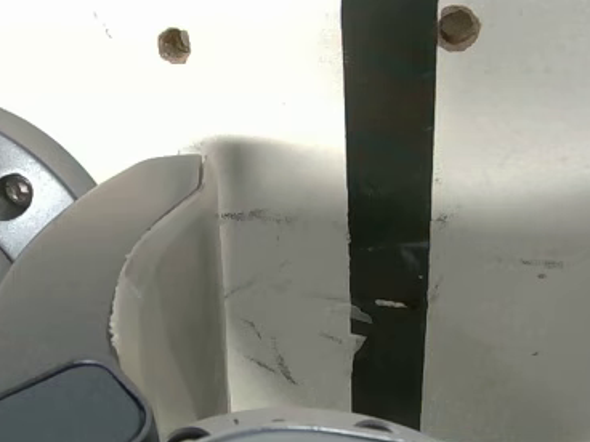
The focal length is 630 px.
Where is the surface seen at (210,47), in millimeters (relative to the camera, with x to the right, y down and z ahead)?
(-21, -42, 151)

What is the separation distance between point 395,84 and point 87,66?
3.09 inches

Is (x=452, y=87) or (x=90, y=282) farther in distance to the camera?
(x=452, y=87)

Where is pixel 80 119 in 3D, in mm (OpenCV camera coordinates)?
(-59, -28, 167)

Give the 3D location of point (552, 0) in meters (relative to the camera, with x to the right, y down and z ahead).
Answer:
(0.051, -0.044, 0.133)

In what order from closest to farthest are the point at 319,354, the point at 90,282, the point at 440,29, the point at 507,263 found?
the point at 90,282 < the point at 440,29 < the point at 507,263 < the point at 319,354

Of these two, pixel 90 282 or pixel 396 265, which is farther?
pixel 396 265

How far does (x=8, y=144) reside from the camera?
163 millimetres

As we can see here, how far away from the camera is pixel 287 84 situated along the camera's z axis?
15.1 cm

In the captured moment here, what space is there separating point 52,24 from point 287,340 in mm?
111

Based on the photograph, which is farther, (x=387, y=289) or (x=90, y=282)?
(x=387, y=289)

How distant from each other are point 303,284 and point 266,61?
6.3 centimetres

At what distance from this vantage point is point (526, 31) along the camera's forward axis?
0.137 meters

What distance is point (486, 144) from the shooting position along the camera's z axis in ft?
0.491

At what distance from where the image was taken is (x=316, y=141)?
0.157m

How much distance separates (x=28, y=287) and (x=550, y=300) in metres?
0.131

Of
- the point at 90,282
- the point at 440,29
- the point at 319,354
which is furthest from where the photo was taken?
the point at 319,354

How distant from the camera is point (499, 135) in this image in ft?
0.486

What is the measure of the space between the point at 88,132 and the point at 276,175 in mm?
54

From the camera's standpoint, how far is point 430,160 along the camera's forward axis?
0.154 metres

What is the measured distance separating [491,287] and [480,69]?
57 millimetres

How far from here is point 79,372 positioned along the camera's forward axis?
7.0 centimetres

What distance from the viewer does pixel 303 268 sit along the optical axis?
0.175 meters
